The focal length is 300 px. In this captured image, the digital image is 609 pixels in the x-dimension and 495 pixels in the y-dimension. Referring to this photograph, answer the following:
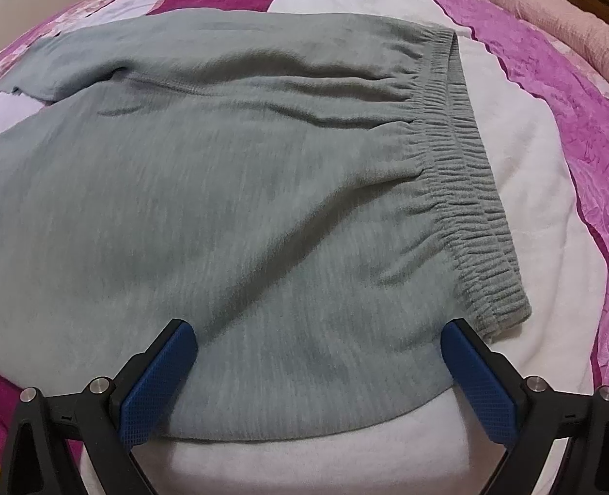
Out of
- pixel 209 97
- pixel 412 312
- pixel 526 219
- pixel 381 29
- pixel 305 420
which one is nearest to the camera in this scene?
pixel 305 420

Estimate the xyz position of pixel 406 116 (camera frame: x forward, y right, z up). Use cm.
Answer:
(16.3, 6.2, 8.0)

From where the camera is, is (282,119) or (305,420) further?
(282,119)

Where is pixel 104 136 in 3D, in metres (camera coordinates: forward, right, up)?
(0.140, -0.121, 0.064)

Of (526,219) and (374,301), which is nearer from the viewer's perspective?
(374,301)

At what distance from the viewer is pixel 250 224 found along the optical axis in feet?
0.397

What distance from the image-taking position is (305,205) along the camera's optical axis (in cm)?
12.6

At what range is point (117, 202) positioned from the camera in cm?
12.2

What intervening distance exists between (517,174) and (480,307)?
3.91 inches

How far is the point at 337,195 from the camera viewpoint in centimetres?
12.9

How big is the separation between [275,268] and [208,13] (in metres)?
0.304

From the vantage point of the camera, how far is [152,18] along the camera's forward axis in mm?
245

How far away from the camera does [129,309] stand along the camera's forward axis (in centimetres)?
10.5

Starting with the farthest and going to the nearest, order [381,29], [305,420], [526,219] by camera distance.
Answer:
[381,29] > [526,219] > [305,420]

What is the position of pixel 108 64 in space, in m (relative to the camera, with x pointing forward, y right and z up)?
(0.148, -0.142, 0.128)

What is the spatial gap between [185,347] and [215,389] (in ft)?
0.059

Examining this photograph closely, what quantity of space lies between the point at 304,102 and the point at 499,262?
13.9 centimetres

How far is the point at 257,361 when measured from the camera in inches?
3.95

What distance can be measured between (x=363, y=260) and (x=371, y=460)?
0.254ft

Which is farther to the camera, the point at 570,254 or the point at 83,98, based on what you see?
the point at 83,98

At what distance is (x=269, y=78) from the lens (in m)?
0.171

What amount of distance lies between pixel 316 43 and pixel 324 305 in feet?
0.664

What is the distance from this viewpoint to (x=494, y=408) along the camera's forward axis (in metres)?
0.061
